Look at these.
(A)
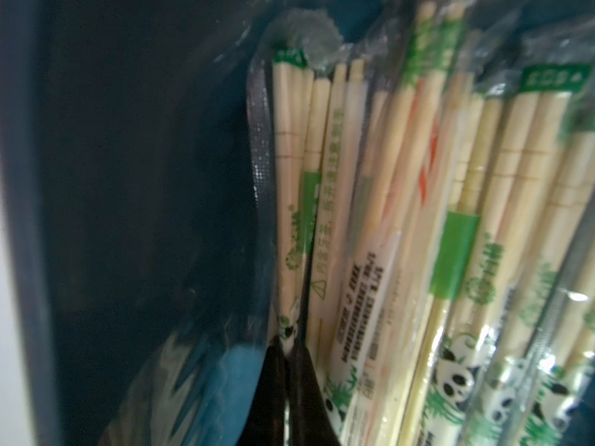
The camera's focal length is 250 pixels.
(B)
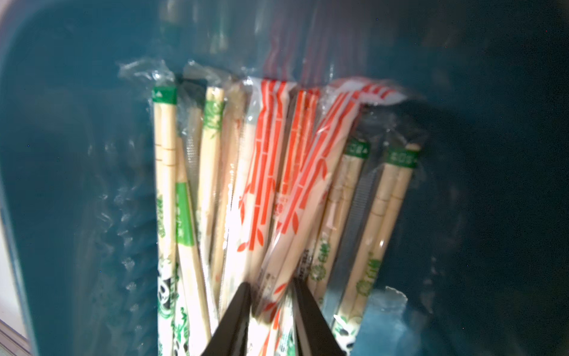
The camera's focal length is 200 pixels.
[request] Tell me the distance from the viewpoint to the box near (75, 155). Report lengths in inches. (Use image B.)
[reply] Approx. 3.0 inches
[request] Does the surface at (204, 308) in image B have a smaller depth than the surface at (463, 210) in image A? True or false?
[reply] False
